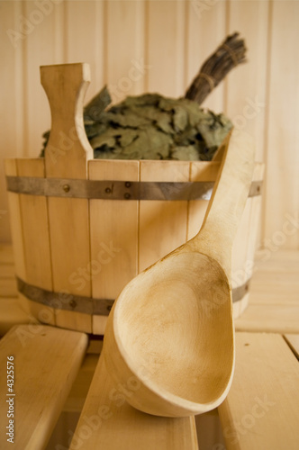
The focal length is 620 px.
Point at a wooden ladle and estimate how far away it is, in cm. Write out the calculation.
Pixel: (184, 310)
Opposite edges: (149, 412), (243, 134)
Span in the image = √((243 − 149)² + (412 − 134)²) = 293 px
Real span ≈ 31.5 cm
Distance from the camera = focal length × real span / span in the image = 620 × 31.5 / 293 = 66.7 cm
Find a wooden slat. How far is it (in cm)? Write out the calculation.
Pixel: (67, 166)
Opposite edges: (64, 66), (73, 328)
Span in the image = √((73 − 64)² + (328 − 66)²) = 262 px
Real span ≈ 33.1 cm
Distance from the camera = focal length × real span / span in the image = 620 × 33.1 / 262 = 78.3 cm
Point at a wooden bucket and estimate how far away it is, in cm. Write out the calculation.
Pixel: (105, 215)
Opposite edges: (8, 193), (254, 253)
Span in the image = √((254 − 8)² + (253 − 193)²) = 253 px
Real span ≈ 31.9 cm
Distance from the camera = focal length × real span / span in the image = 620 × 31.9 / 253 = 78.2 cm
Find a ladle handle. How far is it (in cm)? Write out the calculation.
Pixel: (228, 199)
Opposite edges: (215, 258), (242, 132)
Span in the image = √((242 − 215)² + (258 − 132)²) = 129 px
Real span ≈ 15.4 cm
Distance from the camera = focal length × real span / span in the image = 620 × 15.4 / 129 = 74.0 cm
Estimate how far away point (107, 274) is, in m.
0.796
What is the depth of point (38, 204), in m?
0.809
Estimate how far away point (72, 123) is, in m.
0.770
